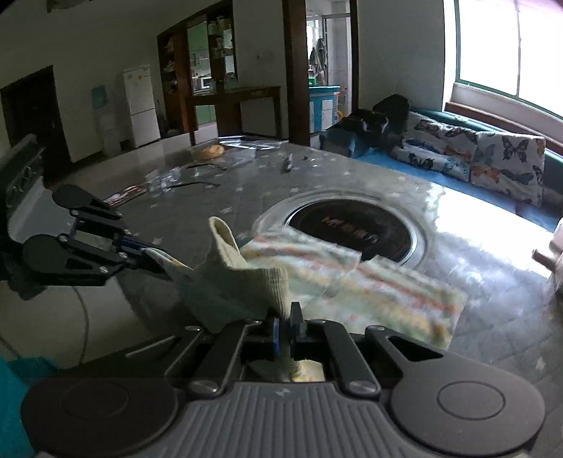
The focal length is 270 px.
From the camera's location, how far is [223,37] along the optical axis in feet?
9.87

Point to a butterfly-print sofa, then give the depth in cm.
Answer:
(481, 155), 143.2 cm

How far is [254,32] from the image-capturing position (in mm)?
2541

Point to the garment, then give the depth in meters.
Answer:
[391, 292], 0.332 meters

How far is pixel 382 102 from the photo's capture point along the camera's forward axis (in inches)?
73.28

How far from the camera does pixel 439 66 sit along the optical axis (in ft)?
5.12

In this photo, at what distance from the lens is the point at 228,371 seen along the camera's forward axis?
0.06m

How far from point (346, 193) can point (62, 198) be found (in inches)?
21.38

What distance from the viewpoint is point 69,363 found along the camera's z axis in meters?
0.24

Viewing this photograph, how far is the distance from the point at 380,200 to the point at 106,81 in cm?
501.8

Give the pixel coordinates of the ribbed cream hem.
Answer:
(261, 281)

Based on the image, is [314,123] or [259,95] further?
[314,123]

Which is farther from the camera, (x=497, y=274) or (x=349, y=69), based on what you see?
(x=349, y=69)

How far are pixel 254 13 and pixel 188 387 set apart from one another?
11.466ft

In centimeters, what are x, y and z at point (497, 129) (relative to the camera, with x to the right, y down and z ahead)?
(164.6, -79.2, 145.1)

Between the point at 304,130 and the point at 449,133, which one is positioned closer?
the point at 449,133

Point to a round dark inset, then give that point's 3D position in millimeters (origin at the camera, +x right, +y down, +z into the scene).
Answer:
(351, 231), at (126, 4, 469)

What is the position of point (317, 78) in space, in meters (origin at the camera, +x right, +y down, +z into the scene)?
(0.576, -2.451, 3.844)

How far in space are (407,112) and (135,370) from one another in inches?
86.49

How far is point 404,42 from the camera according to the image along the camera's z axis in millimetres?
1632

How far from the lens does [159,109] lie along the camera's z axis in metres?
4.27
